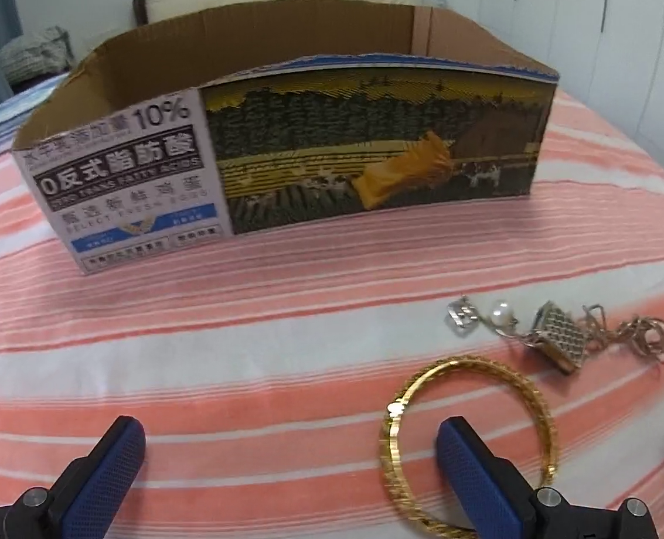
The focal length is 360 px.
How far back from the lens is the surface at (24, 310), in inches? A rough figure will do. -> approx. 6 in
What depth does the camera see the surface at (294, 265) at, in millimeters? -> approx. 163 mm
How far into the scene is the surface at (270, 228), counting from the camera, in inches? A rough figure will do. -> approx. 7 in
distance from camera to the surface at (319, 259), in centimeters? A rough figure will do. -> approx. 17 cm
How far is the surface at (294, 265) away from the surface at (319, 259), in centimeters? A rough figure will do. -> approx. 1 cm
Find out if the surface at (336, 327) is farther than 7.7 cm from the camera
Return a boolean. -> true
